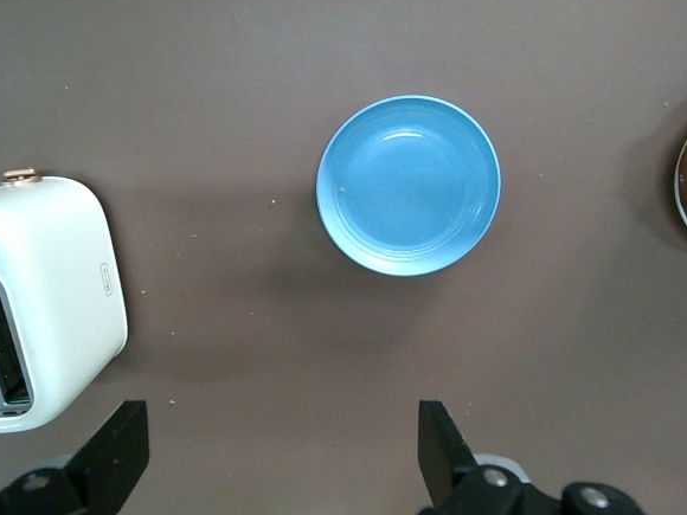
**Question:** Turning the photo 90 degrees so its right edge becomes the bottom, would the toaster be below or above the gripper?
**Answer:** above

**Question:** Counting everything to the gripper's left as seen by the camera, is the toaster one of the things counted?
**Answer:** yes

